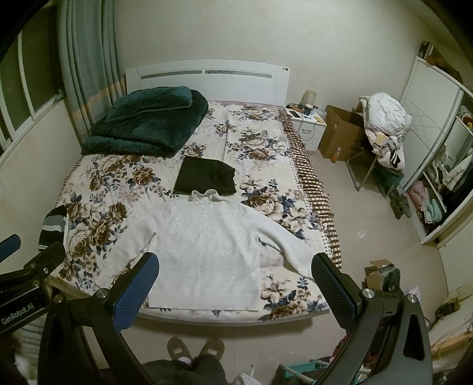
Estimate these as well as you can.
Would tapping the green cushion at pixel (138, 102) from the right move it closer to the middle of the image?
no
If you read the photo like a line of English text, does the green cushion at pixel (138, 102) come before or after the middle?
before
